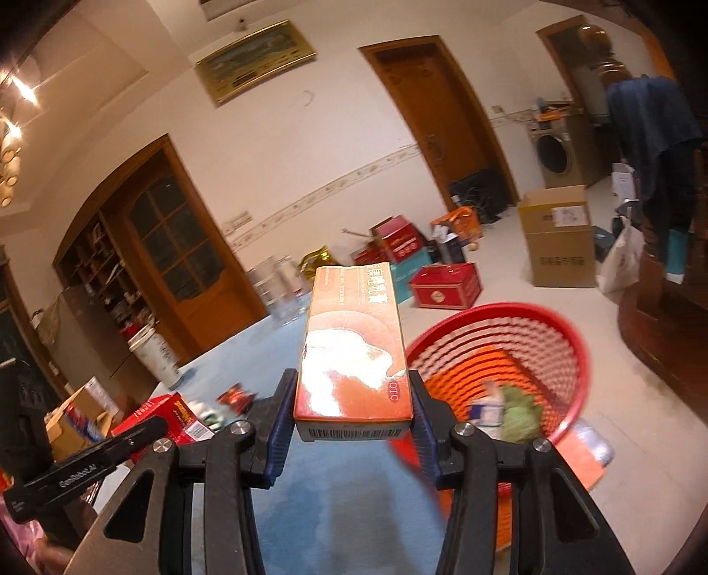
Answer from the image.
Depth of the orange box at column 354, row 349 from the viewer? -> Maybe 0.12 metres.
I need to know if pixel column 157, row 210 is closer than 1.1 metres to the camera. True or false? -> False
